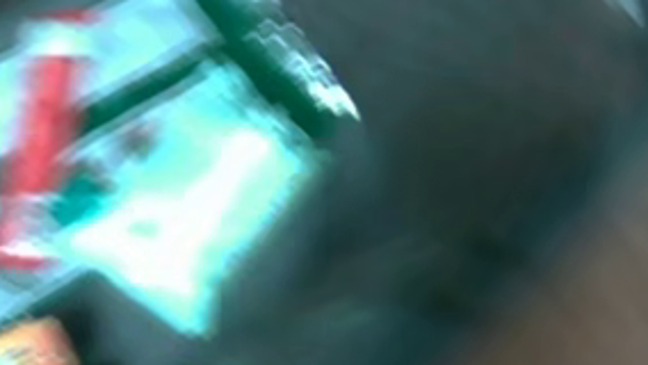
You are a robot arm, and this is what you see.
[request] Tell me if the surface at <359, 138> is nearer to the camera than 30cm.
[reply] No
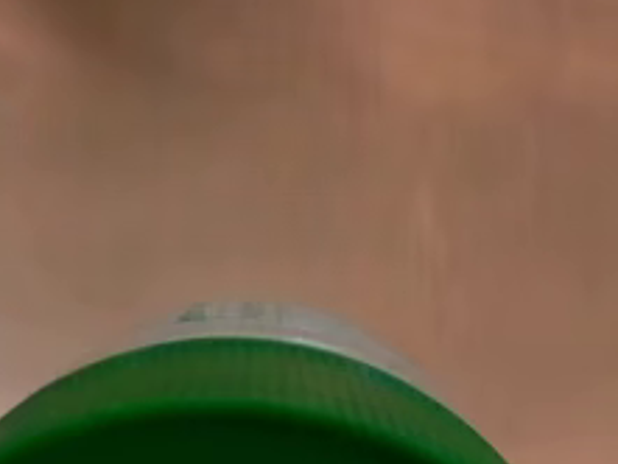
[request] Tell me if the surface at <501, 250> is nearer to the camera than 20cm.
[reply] No
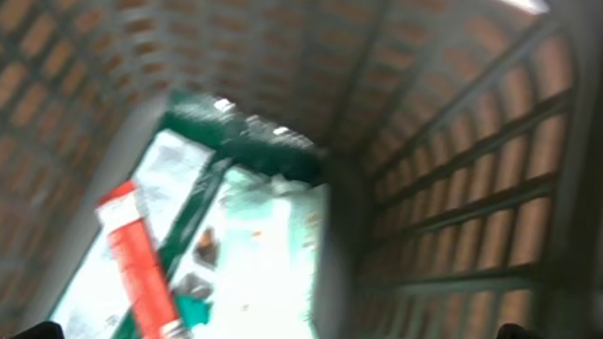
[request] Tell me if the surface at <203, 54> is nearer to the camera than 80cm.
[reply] Yes
